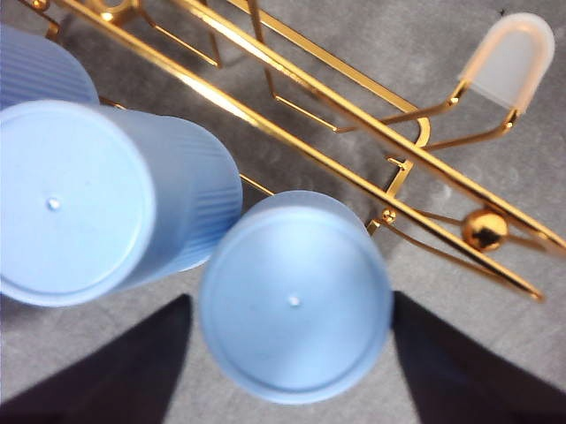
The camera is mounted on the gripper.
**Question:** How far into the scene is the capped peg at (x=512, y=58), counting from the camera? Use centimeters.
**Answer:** 10.8 cm

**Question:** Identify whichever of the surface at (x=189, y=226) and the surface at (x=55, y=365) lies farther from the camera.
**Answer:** The surface at (x=55, y=365)

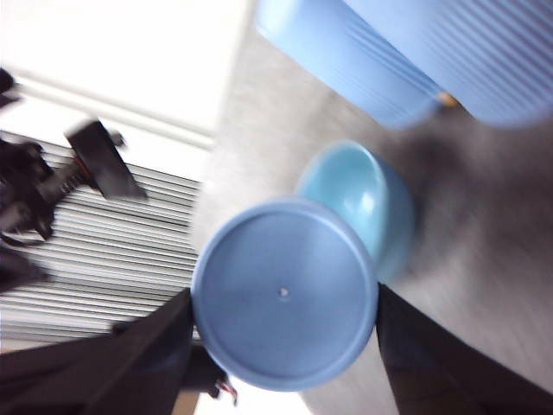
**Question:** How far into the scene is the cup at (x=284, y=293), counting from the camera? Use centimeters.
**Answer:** 11.6 cm

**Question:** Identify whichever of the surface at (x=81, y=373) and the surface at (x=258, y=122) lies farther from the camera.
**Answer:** The surface at (x=258, y=122)

